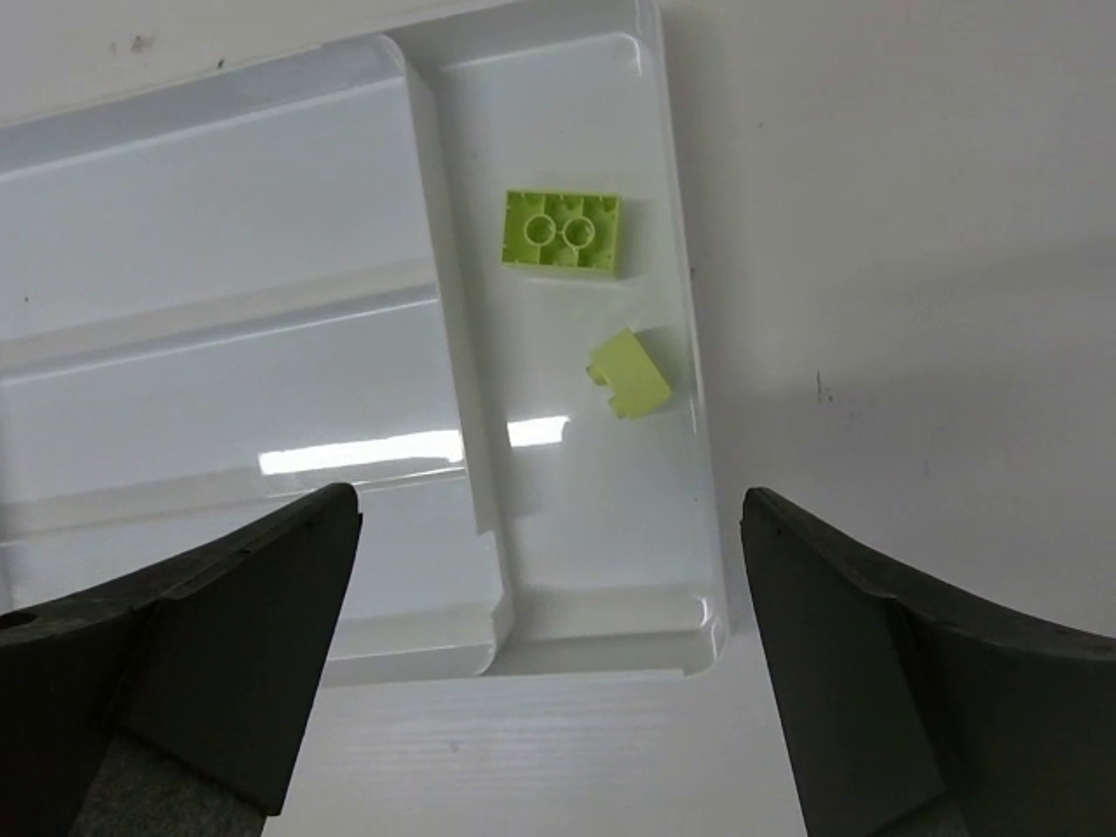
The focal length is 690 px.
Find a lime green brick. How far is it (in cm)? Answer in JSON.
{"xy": [564, 231], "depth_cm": 27.9}
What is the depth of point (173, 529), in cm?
32.8
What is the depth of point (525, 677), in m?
0.294
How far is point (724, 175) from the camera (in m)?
0.290
